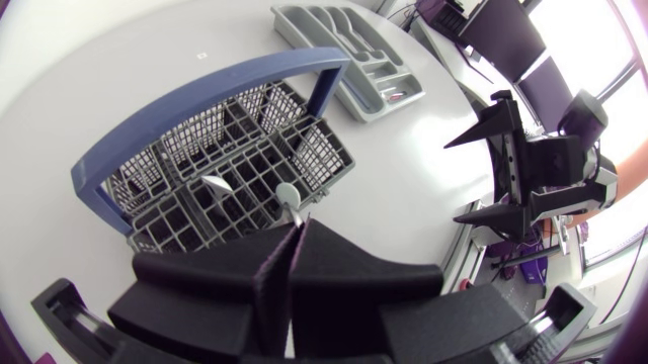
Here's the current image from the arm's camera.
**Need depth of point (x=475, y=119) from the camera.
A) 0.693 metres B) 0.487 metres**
A

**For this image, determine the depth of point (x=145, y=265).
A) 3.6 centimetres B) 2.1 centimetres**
A

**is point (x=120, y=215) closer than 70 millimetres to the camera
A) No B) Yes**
A

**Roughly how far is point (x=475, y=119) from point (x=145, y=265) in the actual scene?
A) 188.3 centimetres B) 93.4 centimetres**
B

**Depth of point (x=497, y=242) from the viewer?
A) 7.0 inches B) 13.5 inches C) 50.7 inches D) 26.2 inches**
B

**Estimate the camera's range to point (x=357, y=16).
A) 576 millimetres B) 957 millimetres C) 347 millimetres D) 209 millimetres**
A

